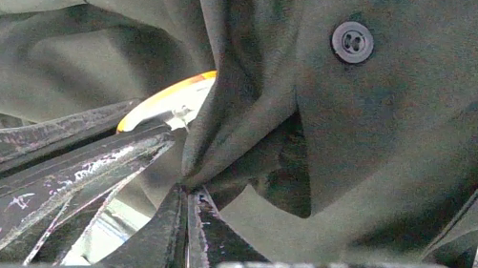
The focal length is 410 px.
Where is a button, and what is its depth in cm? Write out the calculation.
Pixel: (352, 42)
Edge pixels: (341, 24), (363, 61)
Size in pixels = sqrt((363 - 341)^2 + (61 - 24)^2) = 43 px
Real size ≈ 1.3 cm
Distance from the camera = focal length * real size / size in pixels = 410 * 1.3 / 43 = 12.4 cm
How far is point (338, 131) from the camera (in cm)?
12.6
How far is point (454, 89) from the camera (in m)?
0.120
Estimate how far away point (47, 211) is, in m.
0.118
